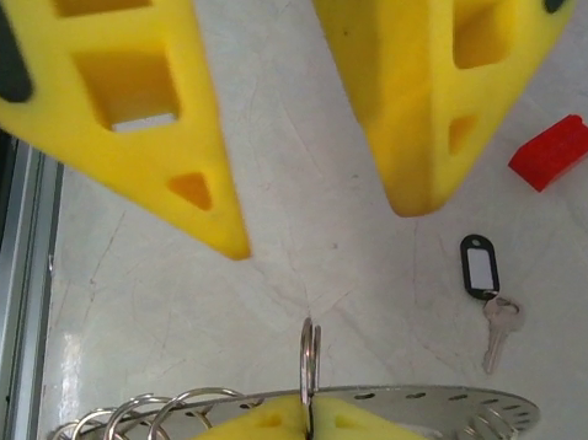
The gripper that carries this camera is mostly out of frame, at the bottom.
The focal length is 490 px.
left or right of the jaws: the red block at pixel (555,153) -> right
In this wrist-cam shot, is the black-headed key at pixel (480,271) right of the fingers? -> yes
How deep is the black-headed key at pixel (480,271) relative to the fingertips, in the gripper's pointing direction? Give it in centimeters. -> roughly 20.3 centimeters
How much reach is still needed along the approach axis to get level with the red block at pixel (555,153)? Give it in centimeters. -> roughly 27.1 centimeters
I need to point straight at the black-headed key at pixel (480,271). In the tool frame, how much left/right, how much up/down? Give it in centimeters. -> right by 11.3 centimeters; down by 8.1 centimeters
